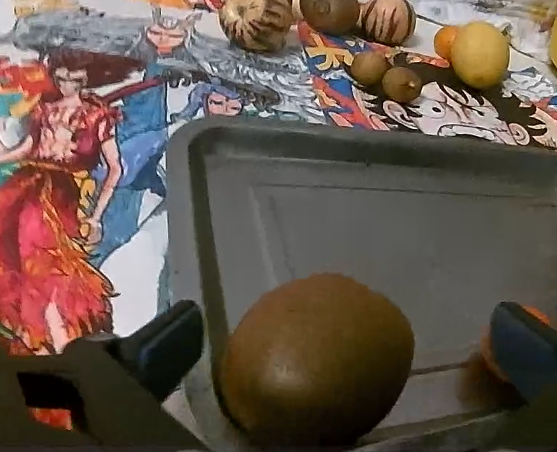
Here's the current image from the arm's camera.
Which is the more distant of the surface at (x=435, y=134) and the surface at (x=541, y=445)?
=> When the surface at (x=435, y=134) and the surface at (x=541, y=445) are compared by camera distance, the farther is the surface at (x=435, y=134).
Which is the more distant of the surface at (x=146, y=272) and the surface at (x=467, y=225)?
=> When the surface at (x=146, y=272) and the surface at (x=467, y=225) are compared by camera distance, the farther is the surface at (x=467, y=225).
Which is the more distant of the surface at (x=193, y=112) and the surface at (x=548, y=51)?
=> When the surface at (x=193, y=112) and the surface at (x=548, y=51) are compared by camera distance, the farther is the surface at (x=548, y=51).
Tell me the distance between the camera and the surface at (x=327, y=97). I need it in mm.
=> From where the picture was taken, the surface at (x=327, y=97) is about 367 mm away.
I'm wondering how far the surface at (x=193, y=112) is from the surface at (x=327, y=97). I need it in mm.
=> In the real scene, the surface at (x=327, y=97) and the surface at (x=193, y=112) are separated by 109 mm, point to point.
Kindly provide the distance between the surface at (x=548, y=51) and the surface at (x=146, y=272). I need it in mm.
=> The Euclidean distance from the surface at (x=548, y=51) to the surface at (x=146, y=272) measures 532 mm.
